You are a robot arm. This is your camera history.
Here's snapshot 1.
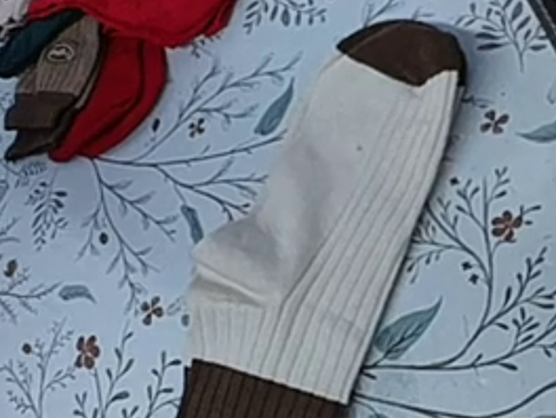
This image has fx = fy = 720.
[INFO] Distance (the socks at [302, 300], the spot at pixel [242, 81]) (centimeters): 14.6
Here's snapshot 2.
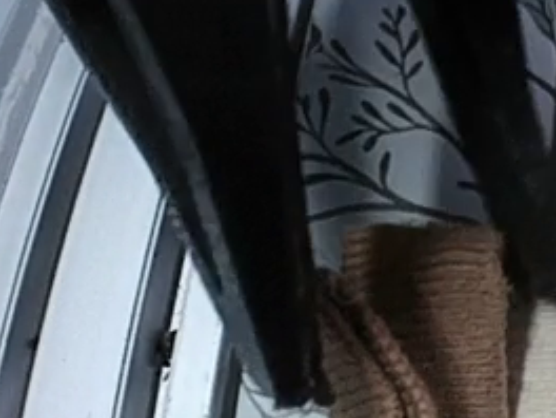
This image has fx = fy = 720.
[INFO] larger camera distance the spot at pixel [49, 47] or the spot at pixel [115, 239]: spot at pixel [49, 47]
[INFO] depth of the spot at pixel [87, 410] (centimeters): 12.6
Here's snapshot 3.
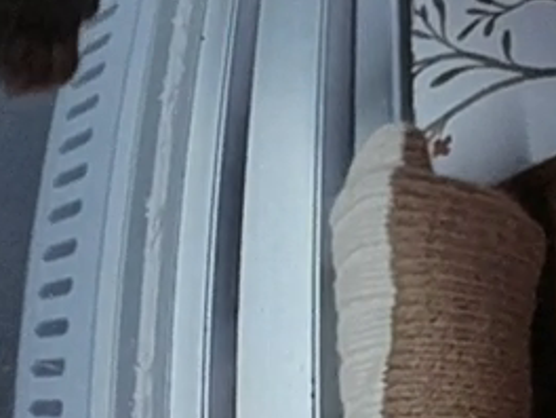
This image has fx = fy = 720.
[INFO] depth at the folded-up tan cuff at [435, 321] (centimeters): 8.8
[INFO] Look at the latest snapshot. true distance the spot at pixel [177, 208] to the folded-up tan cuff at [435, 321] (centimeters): 9.4
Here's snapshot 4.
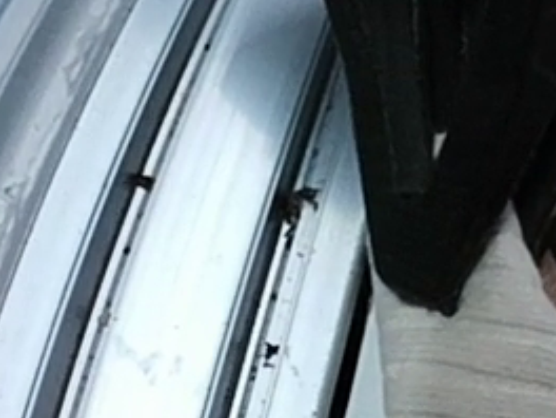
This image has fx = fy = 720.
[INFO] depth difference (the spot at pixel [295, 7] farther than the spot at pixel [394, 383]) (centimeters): 4.5
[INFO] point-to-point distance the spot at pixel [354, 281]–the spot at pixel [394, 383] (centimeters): 2.6
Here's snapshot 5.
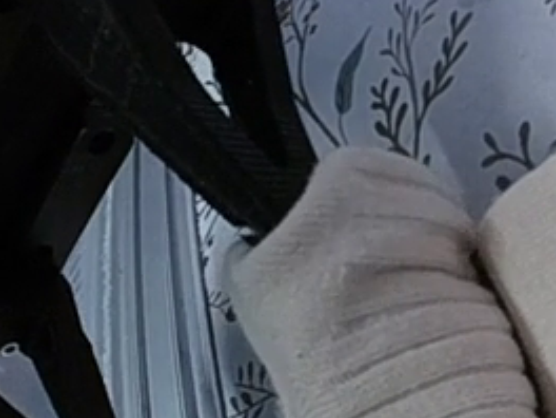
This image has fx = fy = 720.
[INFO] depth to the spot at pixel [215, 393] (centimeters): 20.5
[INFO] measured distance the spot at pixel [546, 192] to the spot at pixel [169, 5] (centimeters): 8.3
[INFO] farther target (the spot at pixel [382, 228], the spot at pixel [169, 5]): spot at pixel [169, 5]
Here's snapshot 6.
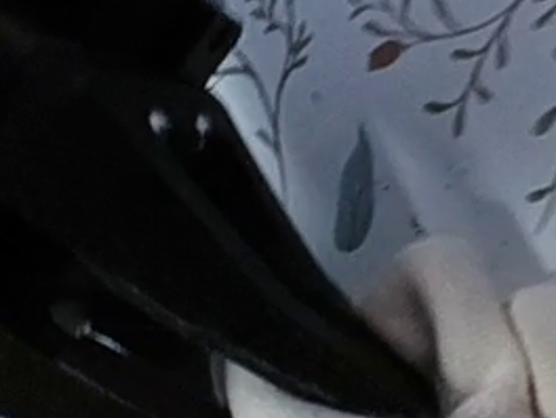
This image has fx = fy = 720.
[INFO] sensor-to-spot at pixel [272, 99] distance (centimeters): 19.4
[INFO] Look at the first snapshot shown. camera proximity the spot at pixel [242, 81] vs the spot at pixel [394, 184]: spot at pixel [394, 184]
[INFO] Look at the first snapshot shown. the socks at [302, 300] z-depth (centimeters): 29.6
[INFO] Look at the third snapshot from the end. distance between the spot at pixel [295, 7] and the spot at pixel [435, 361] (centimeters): 8.2
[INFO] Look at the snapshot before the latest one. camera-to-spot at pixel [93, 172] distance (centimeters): 18.1
